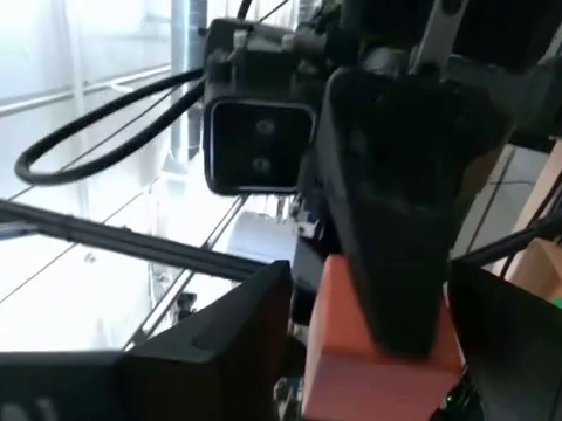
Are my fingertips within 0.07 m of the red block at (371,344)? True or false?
true
